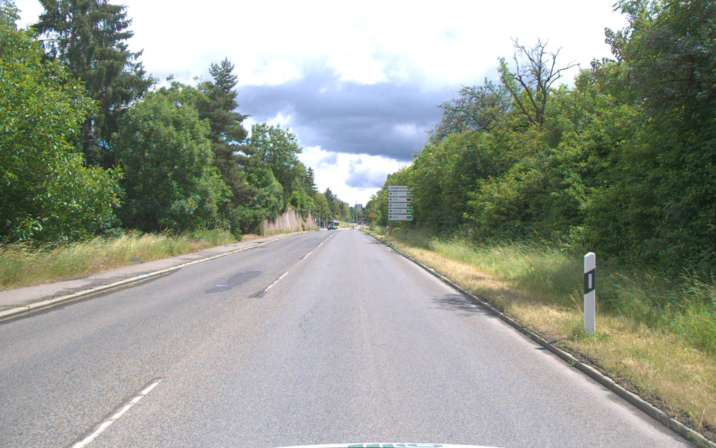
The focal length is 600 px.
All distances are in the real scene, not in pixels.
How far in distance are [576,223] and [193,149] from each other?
1961 centimetres

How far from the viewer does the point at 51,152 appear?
1743 cm

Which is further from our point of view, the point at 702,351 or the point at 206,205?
the point at 206,205

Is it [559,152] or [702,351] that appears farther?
[559,152]

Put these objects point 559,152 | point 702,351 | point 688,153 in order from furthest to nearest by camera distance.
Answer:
point 559,152
point 688,153
point 702,351

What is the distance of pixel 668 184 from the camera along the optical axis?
12.4m

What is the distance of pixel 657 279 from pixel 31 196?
64.8 feet

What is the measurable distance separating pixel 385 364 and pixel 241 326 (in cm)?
284

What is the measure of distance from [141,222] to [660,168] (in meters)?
26.5

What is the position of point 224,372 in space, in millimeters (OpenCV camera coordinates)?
(-1440, 1492, 6214)

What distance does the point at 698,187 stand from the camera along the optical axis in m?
11.5

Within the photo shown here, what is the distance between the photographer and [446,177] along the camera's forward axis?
3434 cm

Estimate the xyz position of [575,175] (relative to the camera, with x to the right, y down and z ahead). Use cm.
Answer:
(714, -145, 2029)

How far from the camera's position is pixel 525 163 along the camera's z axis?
26.4 meters

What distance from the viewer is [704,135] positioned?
12060 millimetres

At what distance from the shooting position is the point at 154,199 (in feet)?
107

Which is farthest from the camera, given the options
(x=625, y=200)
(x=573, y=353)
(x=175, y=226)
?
(x=175, y=226)

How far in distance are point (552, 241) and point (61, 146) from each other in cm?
1606

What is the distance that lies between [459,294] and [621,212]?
4.78 m

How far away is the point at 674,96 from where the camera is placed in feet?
36.8

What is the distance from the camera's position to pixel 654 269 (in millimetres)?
13175

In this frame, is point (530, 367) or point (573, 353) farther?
point (573, 353)

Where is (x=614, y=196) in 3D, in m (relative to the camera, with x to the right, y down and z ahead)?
(6.31, -0.57, 15.18)
